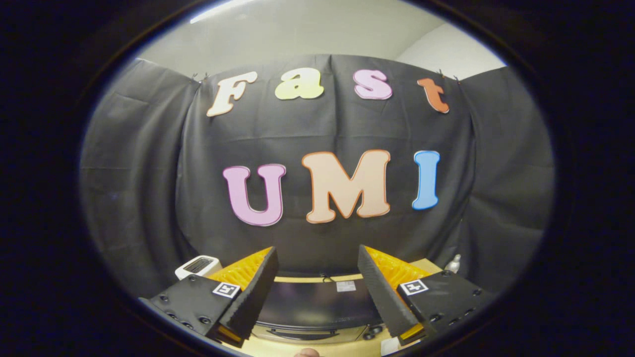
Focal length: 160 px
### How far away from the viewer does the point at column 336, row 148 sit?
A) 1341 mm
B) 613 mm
B

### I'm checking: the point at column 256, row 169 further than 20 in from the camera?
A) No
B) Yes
B

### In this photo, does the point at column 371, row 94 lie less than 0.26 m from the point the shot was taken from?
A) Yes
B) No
B

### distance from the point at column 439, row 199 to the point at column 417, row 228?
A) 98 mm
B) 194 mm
B

